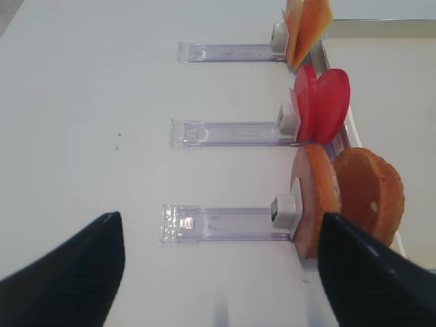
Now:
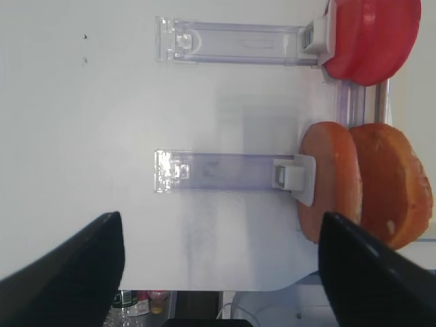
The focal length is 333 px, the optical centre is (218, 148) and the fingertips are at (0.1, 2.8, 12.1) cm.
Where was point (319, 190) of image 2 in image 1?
[306, 202]
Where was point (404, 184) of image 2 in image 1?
[371, 167]
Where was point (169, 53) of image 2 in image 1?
[180, 139]
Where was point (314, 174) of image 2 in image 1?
[299, 190]
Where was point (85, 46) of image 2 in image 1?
[118, 139]
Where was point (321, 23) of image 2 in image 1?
[287, 104]
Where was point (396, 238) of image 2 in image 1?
[381, 212]
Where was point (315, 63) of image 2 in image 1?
[292, 141]
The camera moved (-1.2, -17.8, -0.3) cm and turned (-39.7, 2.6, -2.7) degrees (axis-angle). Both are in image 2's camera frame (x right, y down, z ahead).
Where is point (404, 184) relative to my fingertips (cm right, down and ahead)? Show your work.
In image 1: (371, 167)
Lens distortion: small
With the camera's turn undone = (371, 167) rotated by (39.7, -2.6, 2.7) degrees = (390, -85)
Shift in y = -85 − 184 = -269 px
Pixels from centre = -85 − 148 = -233 px
Depth = (focal length × move down − pixels from centre × move ahead) ÷ shift = (333 × (-17.8) − (-233) × (-0.3)) ÷ (-269) = (-5927.4 − 69.9) ÷ (-269) = -5997.3 ÷ (-269) = 22.3 cm
Right of the camera ≈ 12.3 cm
Down from the camera ≈ 2.4 cm
Offset = (right, down, depth) − fingertips = (12.3, 2.4, 22.3) − (0.1, 2.8, 12.1) = (12.2, -0.4, 10.2) cm
Between the fingers? no
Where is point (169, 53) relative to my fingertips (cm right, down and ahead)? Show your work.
In image 1: (180, 139)
Lens distortion: small
With the camera's turn undone = (180, 139) rotated by (39.7, -2.6, 2.7) degrees = (156, -149)
Shift in y = -149 − 53 = -202 px
Pixels from centre = -149 − 148 = -297 px
Depth = (focal length × move down − pixels from centre × move ahead) ÷ shift = (333 × (-17.8) − (-297) × (-0.3)) ÷ (-202) = (-5927.4 − 89.1) ÷ (-202) = -6016.5 ÷ (-202) = 29.8 cm
Right of the camera = (x − centre x) × depth ÷ focal length = (169 − 218) × 29.8 ÷ 333 = -4.4 cm
Down from the camera = (y − centre y) × depth ÷ focal length = (53 − 148) × 29.8 ÷ 333 = -8.5 cm
Offset = (right, down, depth) − fingertips = (-4.4, -8.5, 29.8) − (0.1, 2.8, 12.1) = (-4.5, -11.3, 17.7) cm
Between the fingers? no
